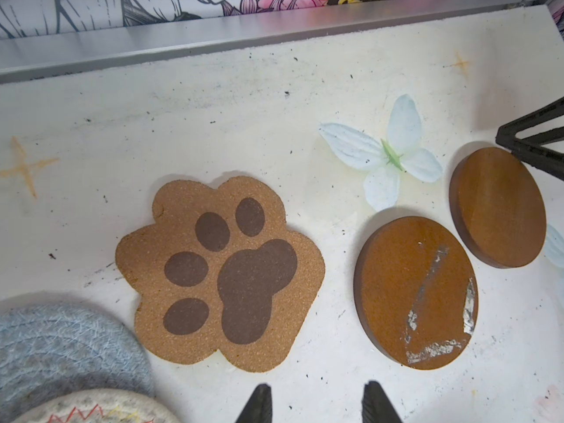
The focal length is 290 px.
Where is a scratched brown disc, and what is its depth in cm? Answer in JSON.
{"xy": [415, 288], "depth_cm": 22.6}
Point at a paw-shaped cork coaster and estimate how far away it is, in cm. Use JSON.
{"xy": [226, 275], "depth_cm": 18.9}
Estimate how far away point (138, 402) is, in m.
0.155
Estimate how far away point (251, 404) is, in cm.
8.2
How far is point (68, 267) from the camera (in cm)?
16.9
